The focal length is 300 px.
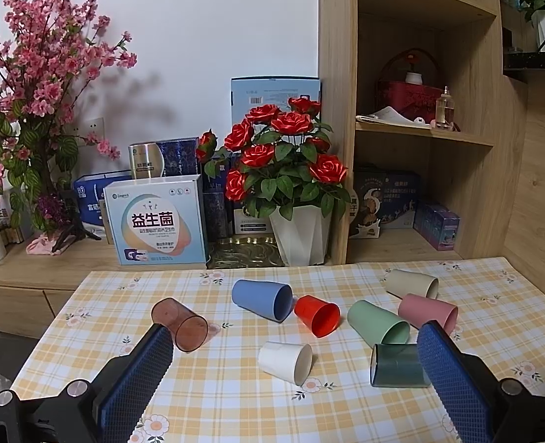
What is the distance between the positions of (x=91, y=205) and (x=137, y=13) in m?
0.705

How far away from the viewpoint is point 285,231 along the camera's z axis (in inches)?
29.21

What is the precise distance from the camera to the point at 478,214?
0.731m

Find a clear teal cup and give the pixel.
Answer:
(397, 365)

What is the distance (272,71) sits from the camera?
0.912 meters

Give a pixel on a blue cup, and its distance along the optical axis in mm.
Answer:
[262, 300], 539 mm

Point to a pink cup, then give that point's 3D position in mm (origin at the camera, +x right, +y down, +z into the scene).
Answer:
(427, 312), at (272, 160, 469)

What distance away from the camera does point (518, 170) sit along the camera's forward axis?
0.656 m

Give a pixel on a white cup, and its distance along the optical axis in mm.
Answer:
(286, 362), 394 mm

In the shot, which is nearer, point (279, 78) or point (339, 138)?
point (339, 138)

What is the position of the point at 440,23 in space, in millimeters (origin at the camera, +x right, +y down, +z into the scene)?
(513, -637, 701)

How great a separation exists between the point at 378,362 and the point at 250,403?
0.193 metres

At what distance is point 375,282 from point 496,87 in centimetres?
62.1

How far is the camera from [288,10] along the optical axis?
2.732ft

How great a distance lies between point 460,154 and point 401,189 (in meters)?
0.247

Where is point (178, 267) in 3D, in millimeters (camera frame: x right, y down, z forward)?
(-262, 125, 810)

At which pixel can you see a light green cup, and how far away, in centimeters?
[377,322], 45.4 centimeters

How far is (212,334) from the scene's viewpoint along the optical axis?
0.523 meters

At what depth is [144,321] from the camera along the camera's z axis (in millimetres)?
549

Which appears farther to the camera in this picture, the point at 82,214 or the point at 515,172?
the point at 82,214

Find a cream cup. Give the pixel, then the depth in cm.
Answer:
(411, 284), 56.7 cm

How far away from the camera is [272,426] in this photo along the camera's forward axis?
34.2 centimetres

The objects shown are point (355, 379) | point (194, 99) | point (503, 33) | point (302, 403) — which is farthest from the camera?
point (194, 99)
